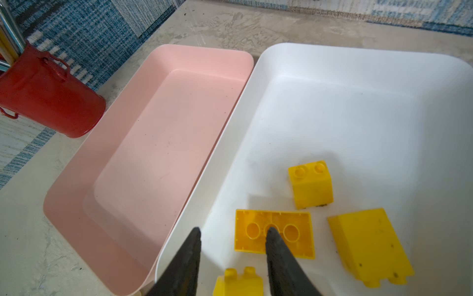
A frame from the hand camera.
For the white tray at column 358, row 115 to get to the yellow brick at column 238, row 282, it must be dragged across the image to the left.
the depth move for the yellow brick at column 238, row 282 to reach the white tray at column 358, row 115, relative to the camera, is farther
